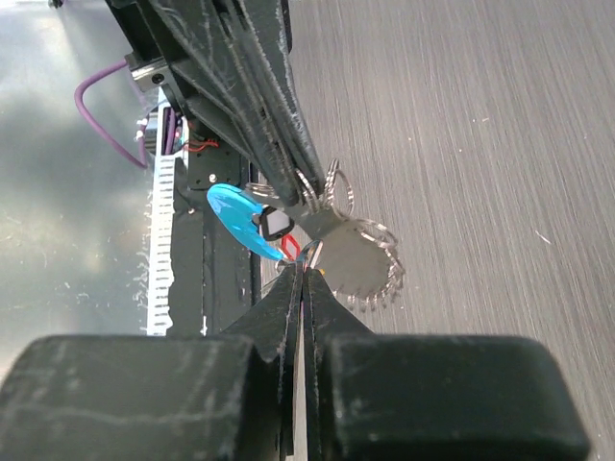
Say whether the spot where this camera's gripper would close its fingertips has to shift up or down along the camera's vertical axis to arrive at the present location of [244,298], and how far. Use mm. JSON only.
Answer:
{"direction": "down", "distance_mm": 66}

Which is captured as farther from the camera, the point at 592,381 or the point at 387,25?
the point at 387,25

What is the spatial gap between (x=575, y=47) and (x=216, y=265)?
637 millimetres

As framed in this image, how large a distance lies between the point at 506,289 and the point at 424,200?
152mm

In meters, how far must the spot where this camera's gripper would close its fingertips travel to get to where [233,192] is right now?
0.073

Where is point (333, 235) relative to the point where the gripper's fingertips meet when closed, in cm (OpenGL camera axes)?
(1.4, 1.5, -1.9)

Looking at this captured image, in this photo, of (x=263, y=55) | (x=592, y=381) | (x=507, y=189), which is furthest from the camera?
(x=507, y=189)

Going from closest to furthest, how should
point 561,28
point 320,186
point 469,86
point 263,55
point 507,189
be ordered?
point 263,55, point 320,186, point 507,189, point 469,86, point 561,28

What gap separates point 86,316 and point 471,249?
485 millimetres

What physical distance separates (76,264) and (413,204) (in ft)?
1.444

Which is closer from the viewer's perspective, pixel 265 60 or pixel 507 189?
pixel 265 60

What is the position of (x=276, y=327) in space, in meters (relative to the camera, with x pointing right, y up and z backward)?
(-0.007, -0.022, -0.084)

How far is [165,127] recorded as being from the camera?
0.531 metres

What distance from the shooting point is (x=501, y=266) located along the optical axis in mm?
477

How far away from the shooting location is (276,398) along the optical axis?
53 millimetres

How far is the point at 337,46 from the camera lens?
578mm

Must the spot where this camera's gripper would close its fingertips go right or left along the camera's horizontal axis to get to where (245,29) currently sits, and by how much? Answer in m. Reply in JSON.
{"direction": "left", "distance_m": 0.019}

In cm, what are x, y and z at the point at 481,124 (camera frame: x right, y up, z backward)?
(25.0, 15.3, -54.0)

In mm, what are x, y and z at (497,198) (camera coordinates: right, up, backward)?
(254, 43, -505)

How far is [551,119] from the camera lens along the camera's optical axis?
0.544m

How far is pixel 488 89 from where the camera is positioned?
1.831 feet

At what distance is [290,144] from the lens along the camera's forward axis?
0.468 ft

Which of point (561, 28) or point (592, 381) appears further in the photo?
point (561, 28)

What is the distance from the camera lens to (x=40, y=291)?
458 mm

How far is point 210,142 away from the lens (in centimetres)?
50.7

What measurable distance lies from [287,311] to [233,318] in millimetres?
379

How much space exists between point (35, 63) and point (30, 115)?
0.300ft
